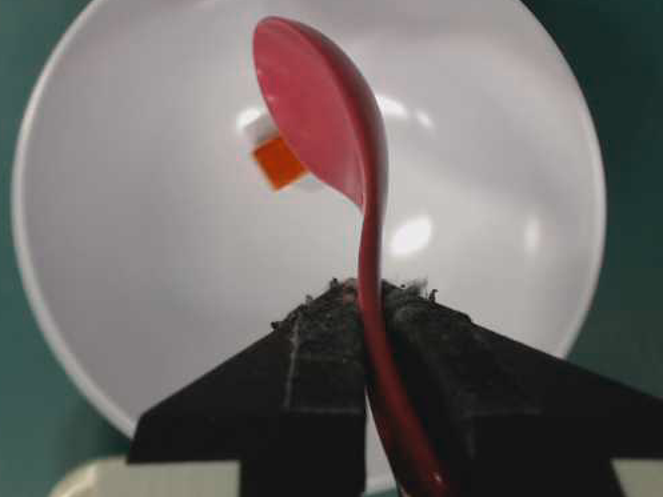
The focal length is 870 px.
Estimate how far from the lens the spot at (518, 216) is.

24.8 cm

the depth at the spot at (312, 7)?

25.0 cm

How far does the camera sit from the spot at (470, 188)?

26.3 cm

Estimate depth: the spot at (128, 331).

25.5 cm

